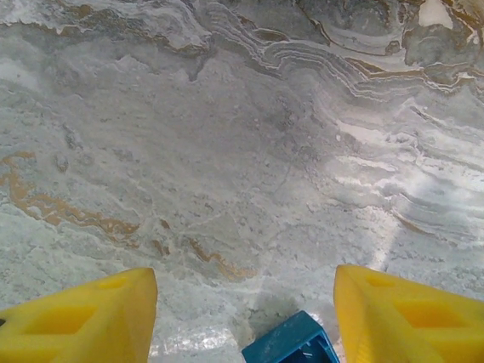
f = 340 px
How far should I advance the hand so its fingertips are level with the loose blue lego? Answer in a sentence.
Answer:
Ignoring sideways offset, the loose blue lego is ahead of the fingertips along the tool axis by 0.016 metres.
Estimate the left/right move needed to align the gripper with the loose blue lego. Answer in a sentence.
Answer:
Laterally, the loose blue lego lies away from the gripper tips by 0.018 metres right.
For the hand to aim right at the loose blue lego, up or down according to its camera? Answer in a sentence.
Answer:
In the camera picture, the vertical way to aim at the loose blue lego is down.
